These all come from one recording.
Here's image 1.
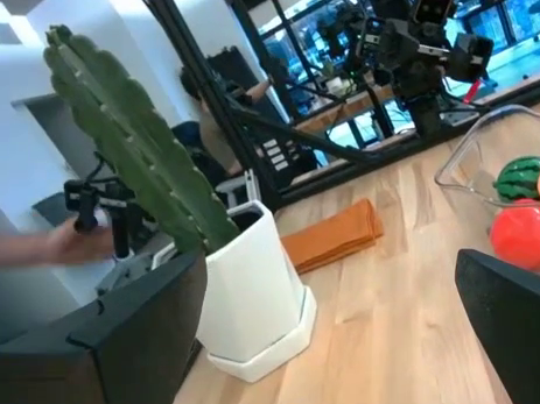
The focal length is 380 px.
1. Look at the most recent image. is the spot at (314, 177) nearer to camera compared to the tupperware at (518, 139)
No.
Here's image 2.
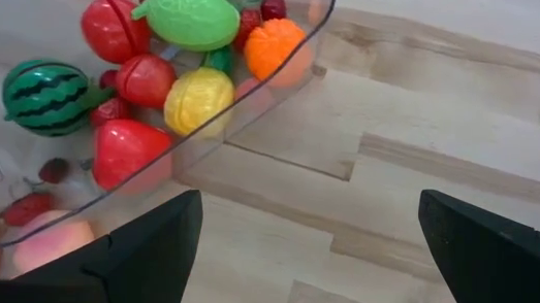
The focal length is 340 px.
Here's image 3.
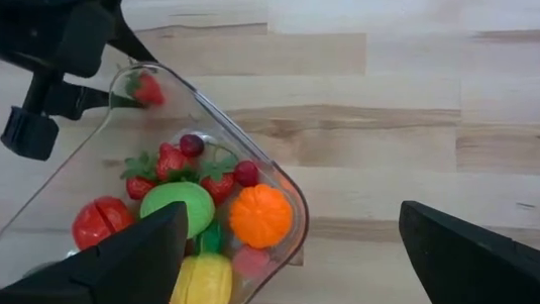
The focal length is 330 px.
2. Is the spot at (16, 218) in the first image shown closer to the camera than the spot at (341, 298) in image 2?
No.
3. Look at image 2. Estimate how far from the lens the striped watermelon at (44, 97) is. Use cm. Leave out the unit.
26
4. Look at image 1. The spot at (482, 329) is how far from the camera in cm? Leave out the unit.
9
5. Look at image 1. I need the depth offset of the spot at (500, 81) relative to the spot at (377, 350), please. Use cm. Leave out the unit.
309
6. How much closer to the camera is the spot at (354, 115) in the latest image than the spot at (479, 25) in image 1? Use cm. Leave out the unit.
356
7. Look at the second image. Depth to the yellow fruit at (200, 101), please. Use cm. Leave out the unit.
25
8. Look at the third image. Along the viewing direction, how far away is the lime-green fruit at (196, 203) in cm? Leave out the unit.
26
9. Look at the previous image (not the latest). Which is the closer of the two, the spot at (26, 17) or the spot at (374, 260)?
spot at (374, 260)
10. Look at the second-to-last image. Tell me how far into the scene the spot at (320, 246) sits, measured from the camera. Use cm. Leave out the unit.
27
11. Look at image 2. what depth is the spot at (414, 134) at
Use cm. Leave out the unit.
27
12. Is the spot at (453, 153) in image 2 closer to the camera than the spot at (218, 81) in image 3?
Yes.
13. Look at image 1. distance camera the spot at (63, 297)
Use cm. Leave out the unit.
338
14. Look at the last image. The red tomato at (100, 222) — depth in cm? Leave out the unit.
28
